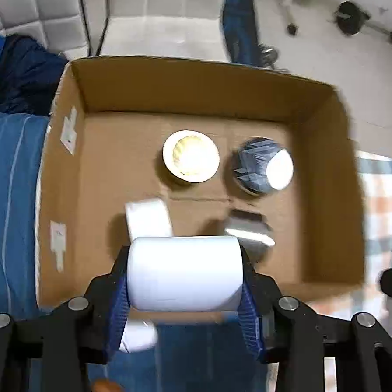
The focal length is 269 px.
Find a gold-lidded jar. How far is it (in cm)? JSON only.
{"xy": [191, 155], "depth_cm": 32.1}
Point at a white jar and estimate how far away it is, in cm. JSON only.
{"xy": [184, 273], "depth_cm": 9.2}
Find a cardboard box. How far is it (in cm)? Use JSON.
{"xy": [332, 191], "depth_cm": 30.1}
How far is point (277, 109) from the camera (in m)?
0.349
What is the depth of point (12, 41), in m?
0.590
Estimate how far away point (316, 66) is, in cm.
140.9
